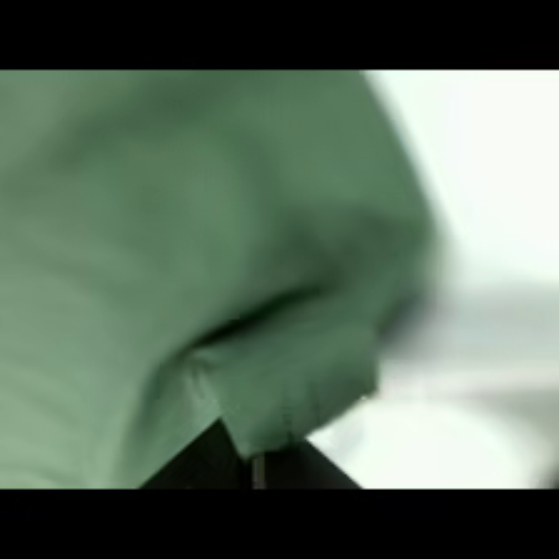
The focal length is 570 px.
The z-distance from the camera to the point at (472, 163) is 5 in.
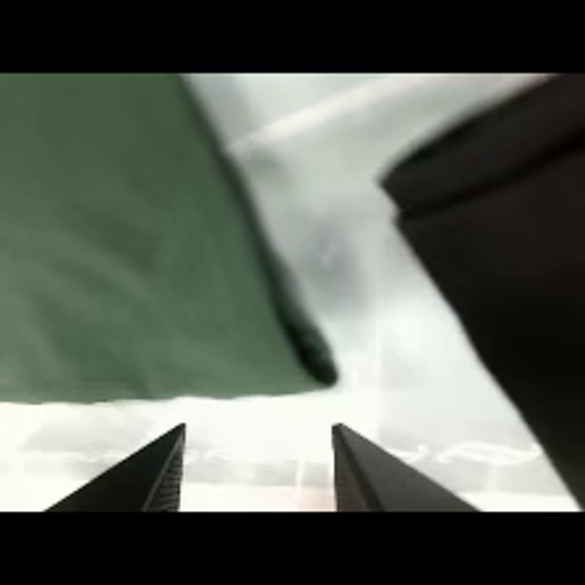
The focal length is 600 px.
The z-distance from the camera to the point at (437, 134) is 6 in.
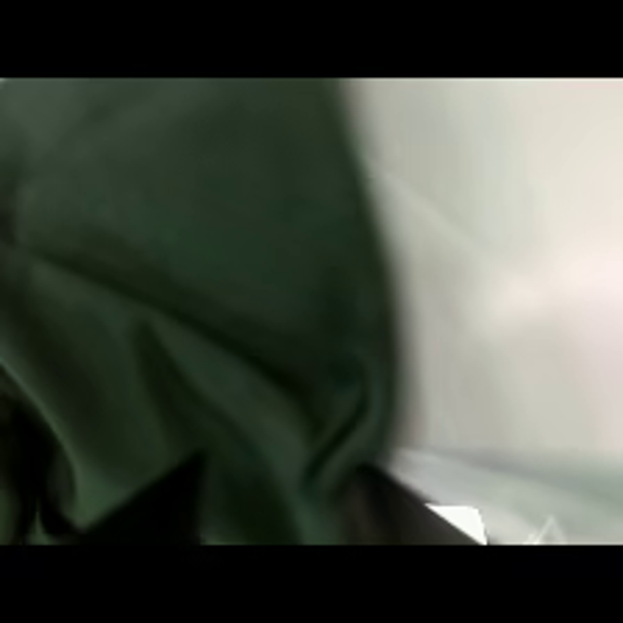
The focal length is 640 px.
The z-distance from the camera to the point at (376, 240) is 5 in.
